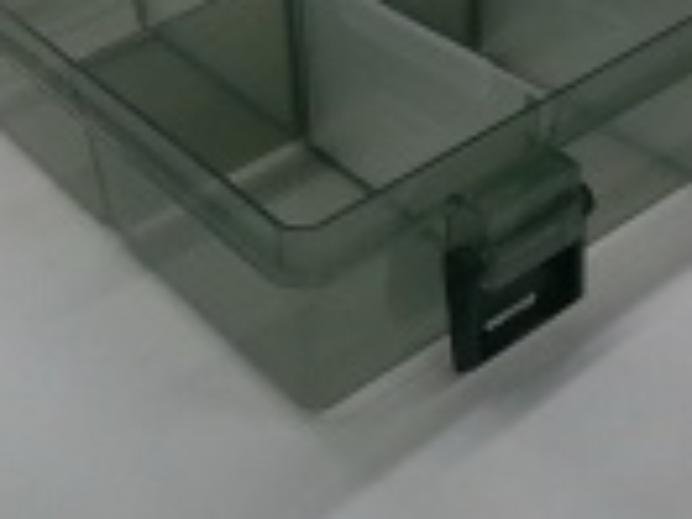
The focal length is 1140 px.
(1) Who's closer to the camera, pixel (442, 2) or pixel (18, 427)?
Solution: Pixel (18, 427).
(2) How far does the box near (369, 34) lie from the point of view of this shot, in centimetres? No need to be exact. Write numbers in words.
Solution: Twenty-one centimetres.
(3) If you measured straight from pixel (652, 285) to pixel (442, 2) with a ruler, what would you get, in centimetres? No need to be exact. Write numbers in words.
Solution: Eight centimetres.
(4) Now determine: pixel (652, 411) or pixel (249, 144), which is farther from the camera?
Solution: Pixel (249, 144).
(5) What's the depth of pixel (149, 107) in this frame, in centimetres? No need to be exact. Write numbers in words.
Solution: Twenty-one centimetres.
